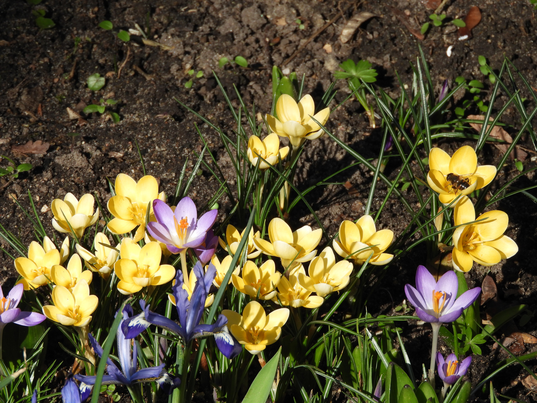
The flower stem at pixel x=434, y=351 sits 13.6 inches from the camera.
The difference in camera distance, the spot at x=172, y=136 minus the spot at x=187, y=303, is 9.6 inches.
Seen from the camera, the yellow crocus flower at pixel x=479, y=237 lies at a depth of 15.4 inches.
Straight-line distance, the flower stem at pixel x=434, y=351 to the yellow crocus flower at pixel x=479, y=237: 3.4 inches.
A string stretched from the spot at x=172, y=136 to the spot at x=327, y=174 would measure 5.6 inches.
